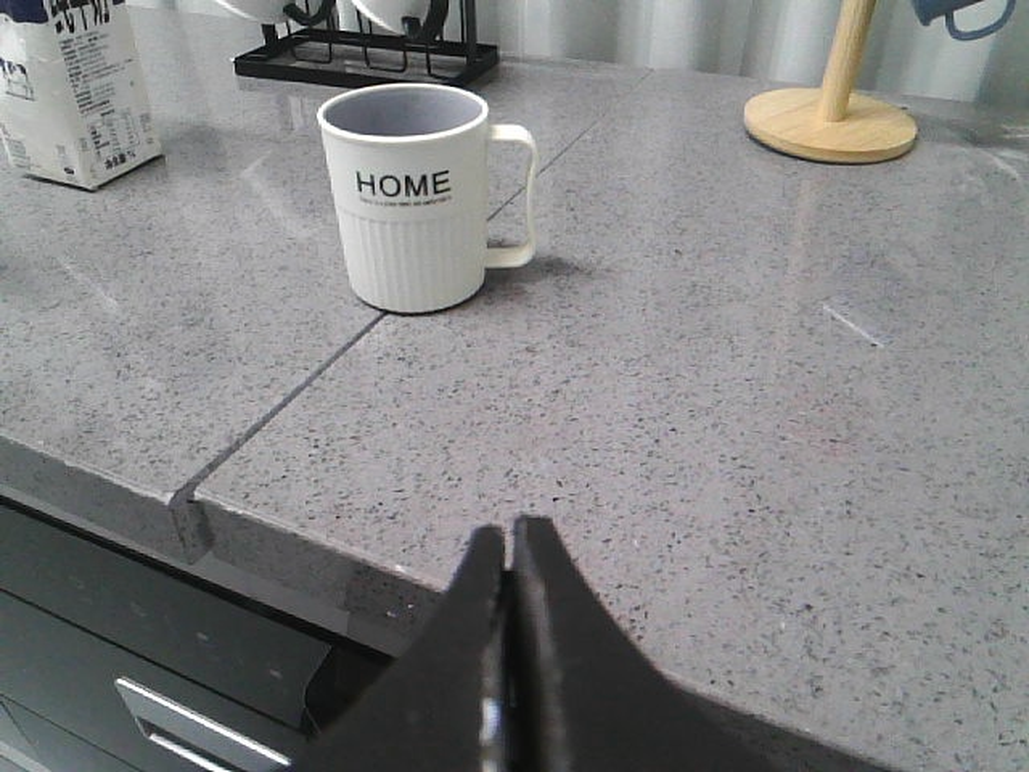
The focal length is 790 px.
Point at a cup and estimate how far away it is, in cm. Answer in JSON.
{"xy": [405, 143], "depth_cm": 35.5}
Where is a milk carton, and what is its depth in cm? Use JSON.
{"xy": [76, 127], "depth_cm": 52.0}
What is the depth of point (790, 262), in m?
0.456
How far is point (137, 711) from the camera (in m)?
0.547
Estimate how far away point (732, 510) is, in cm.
30.4
